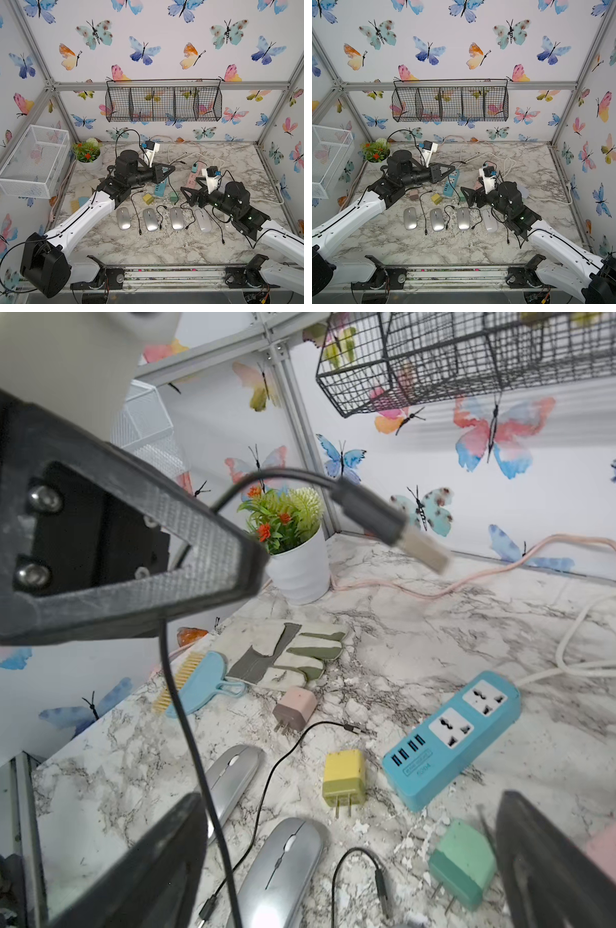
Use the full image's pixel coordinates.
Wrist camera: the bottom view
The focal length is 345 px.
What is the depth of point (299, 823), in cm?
34.1
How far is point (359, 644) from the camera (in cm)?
52.9
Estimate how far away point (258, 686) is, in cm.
51.6
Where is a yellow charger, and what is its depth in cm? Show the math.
Location: (343, 774)
Edges: (322, 783), (366, 782)
Size in the image = √((366 - 322)² + (783 - 782)²) = 44 px
Physical size ≈ 4.5 cm
Distance from the camera = focal length · physical size / size in the image = 345 · 4.5 / 44 = 35.3 cm
